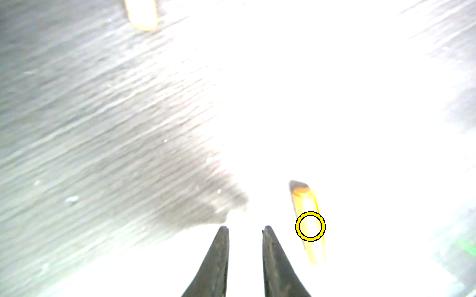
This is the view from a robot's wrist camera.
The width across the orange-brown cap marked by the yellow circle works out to 0.7 inches.
